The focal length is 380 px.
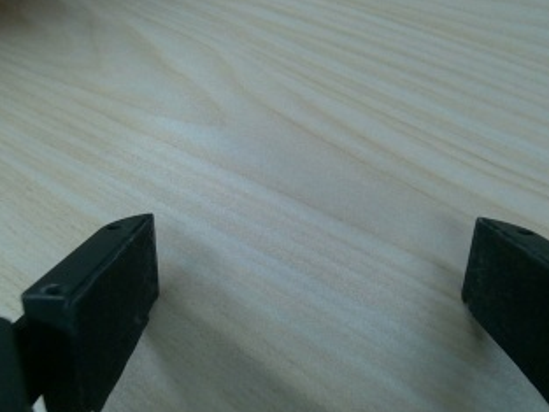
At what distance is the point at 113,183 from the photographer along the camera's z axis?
0.119 metres

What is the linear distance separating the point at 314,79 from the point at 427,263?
3.00 inches

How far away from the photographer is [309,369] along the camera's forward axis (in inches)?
3.68

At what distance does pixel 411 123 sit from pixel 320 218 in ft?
0.161

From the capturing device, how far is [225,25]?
154 millimetres

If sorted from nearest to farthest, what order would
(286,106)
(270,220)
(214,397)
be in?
(214,397) → (270,220) → (286,106)

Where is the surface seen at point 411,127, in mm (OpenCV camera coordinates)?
(46, -27, 129)

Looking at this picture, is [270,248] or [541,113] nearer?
[270,248]

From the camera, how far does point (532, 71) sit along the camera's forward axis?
14.2cm

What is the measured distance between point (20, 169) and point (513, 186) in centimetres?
15.6

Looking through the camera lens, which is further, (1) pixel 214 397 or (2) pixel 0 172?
(2) pixel 0 172

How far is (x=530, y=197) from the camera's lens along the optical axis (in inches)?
4.59

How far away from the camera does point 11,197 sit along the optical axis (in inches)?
4.58

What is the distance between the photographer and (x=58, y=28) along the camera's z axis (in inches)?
6.04

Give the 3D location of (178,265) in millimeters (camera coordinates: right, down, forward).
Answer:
(-27, 17, 106)

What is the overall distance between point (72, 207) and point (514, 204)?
13.4 centimetres

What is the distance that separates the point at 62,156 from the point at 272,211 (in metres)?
0.072

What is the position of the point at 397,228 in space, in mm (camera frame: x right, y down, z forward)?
(36, 7, 111)

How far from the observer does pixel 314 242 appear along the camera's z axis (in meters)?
0.109

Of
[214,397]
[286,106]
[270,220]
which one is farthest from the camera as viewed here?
[286,106]

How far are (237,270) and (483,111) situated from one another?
0.101m

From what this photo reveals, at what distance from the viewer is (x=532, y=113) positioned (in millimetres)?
132
